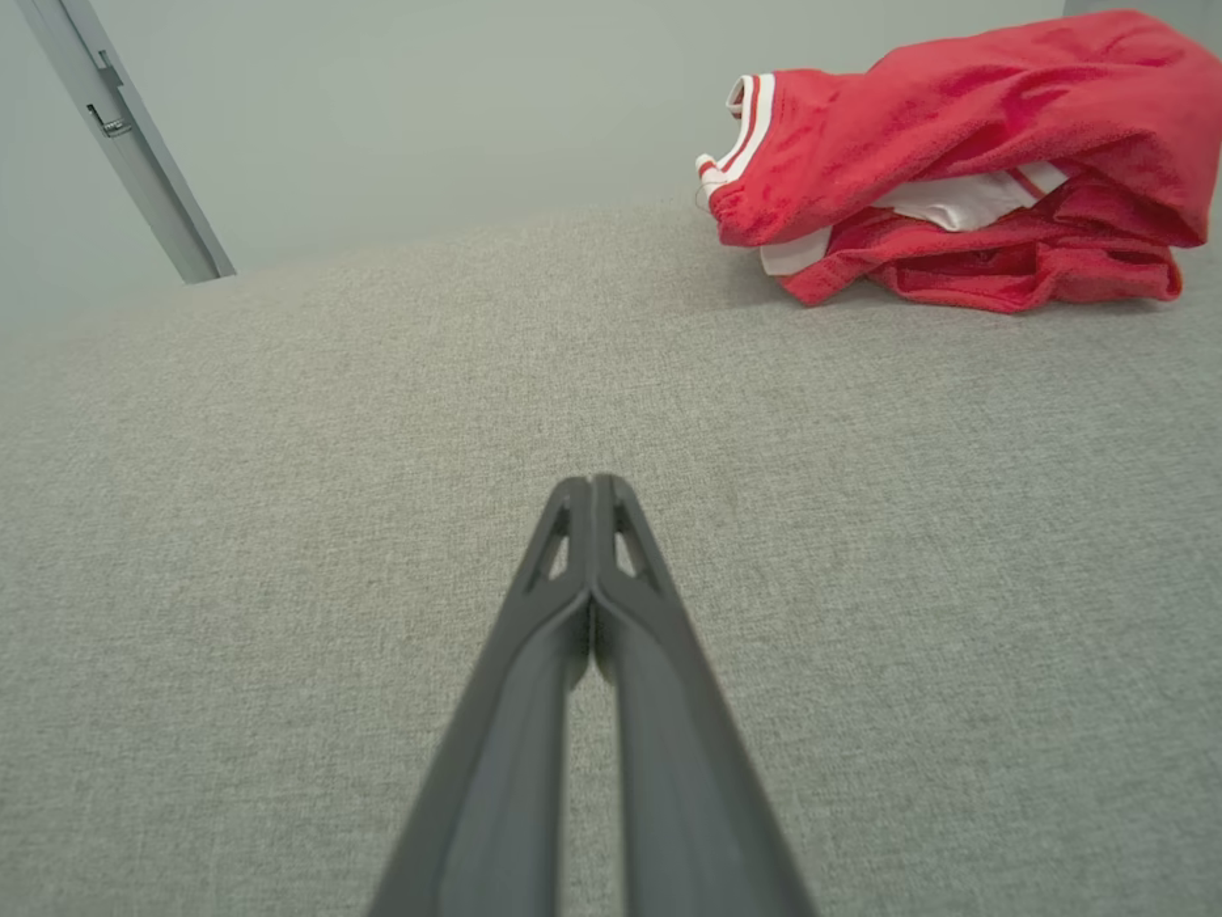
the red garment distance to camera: 0.22 metres
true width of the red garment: 0.11 metres
